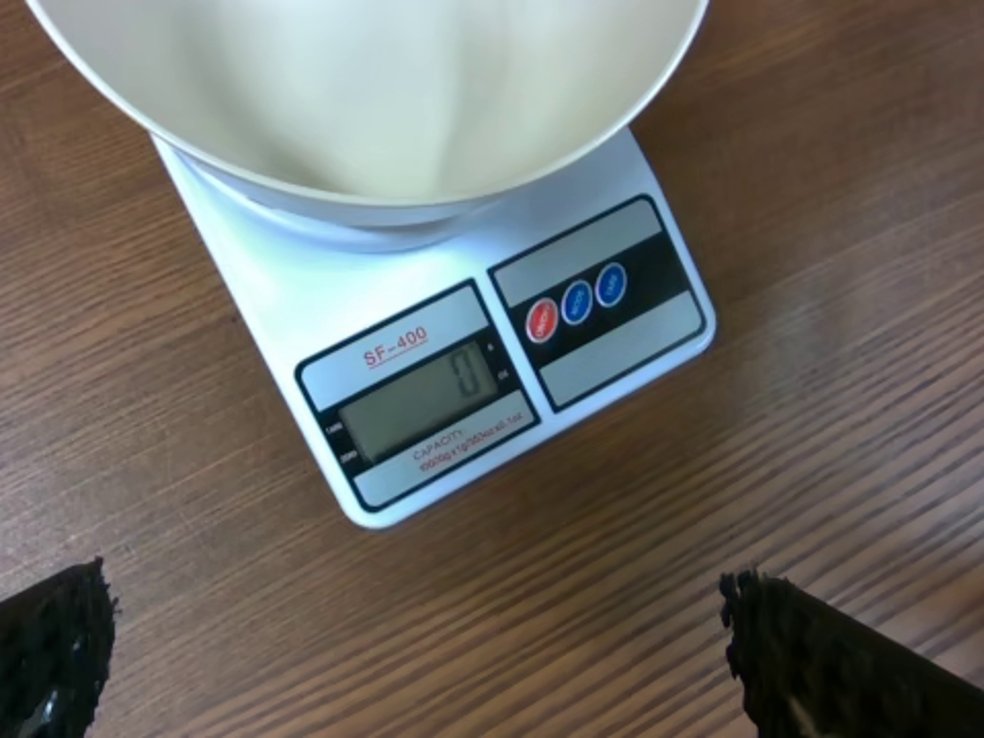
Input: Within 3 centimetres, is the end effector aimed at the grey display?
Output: No.
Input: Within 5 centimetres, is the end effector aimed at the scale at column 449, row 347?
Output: Yes.
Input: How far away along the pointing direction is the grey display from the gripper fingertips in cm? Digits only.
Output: 12.2
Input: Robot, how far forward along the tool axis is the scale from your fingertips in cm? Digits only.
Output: 13.5
